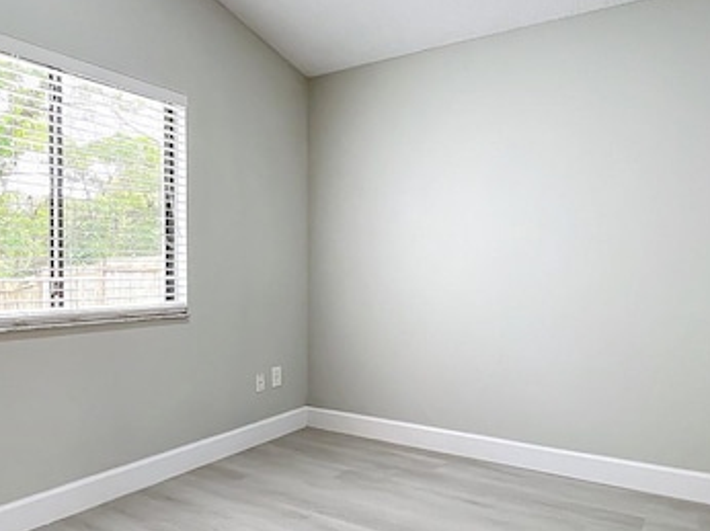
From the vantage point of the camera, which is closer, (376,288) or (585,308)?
(585,308)

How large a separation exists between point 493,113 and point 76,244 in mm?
2301

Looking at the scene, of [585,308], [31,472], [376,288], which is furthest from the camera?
[376,288]

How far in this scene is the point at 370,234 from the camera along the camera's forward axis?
12.5 feet

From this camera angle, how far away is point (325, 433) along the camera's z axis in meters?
3.90

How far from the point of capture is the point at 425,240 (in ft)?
11.7

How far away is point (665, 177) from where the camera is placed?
2761mm

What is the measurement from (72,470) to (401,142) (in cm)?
253

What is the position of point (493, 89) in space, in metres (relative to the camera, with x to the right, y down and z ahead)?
(0.80, -1.01, 3.29)

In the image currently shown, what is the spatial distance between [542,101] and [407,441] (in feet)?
7.17

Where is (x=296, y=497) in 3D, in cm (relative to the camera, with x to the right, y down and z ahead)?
(-28, 113, 281)

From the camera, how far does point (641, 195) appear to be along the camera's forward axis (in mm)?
2826

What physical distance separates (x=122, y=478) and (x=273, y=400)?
3.78 feet

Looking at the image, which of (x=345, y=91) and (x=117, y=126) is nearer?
(x=117, y=126)

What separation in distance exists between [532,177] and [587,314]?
0.80 metres

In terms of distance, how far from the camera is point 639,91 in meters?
2.83

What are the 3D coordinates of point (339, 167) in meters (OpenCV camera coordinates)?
(-0.09, -0.67, 3.95)

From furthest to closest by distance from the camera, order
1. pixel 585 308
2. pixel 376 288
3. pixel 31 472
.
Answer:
1. pixel 376 288
2. pixel 585 308
3. pixel 31 472

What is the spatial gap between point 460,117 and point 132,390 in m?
2.36

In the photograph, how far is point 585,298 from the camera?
2977 mm

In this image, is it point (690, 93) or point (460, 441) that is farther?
point (460, 441)

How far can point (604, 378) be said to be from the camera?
292 cm

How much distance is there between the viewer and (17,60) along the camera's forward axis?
2511 millimetres
